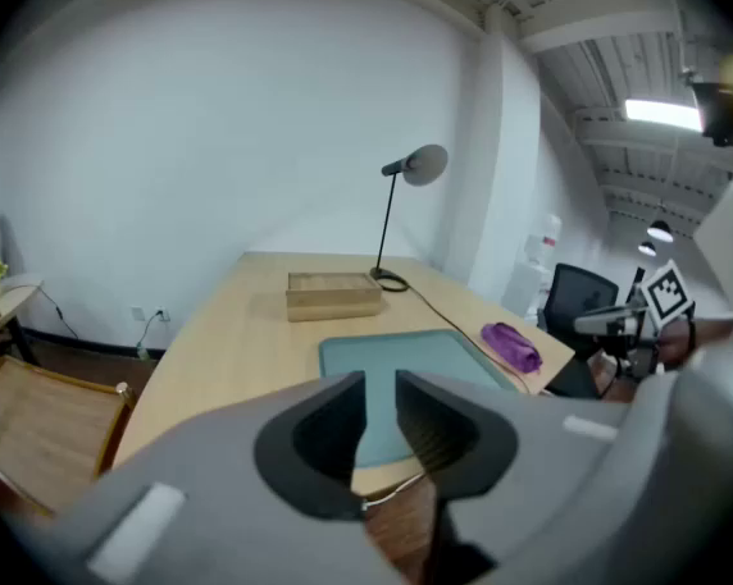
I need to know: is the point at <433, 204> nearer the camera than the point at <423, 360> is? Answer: no
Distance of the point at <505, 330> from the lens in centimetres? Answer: 40.9 cm
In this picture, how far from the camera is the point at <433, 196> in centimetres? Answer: 111.5 cm
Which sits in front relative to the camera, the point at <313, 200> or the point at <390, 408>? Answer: the point at <390, 408>
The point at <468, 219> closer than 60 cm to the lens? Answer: no
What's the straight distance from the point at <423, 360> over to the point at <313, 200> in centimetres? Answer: 83.5 cm
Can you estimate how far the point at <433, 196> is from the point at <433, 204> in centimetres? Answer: 5.0 cm
